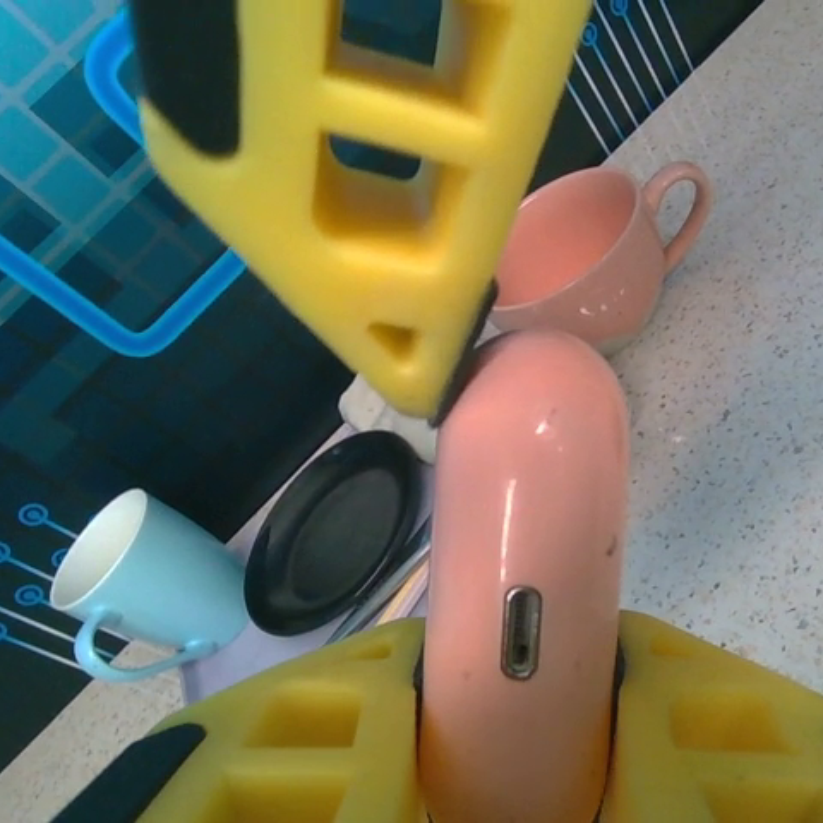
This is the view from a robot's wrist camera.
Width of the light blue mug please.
11.7 cm
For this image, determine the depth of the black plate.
45.1 cm
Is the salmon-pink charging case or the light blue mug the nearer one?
The salmon-pink charging case
